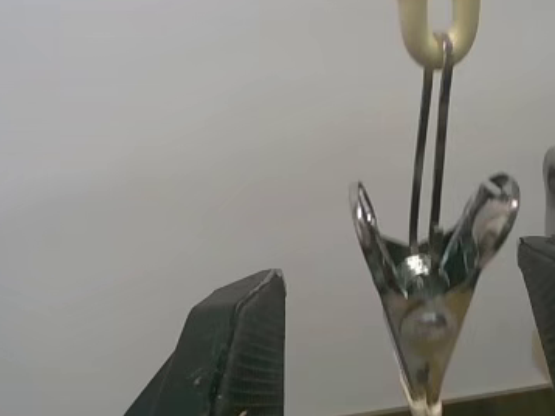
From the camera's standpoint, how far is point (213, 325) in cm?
8.1

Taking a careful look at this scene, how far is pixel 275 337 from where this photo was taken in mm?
94

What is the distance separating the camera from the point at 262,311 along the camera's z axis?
0.297 ft

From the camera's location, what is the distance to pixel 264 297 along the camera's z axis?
0.305ft

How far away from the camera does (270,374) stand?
88 mm

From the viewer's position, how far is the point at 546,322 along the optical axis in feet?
0.288

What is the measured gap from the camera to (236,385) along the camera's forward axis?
74 millimetres

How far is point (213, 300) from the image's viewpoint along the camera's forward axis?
3.48 inches

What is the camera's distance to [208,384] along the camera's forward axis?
7.1cm
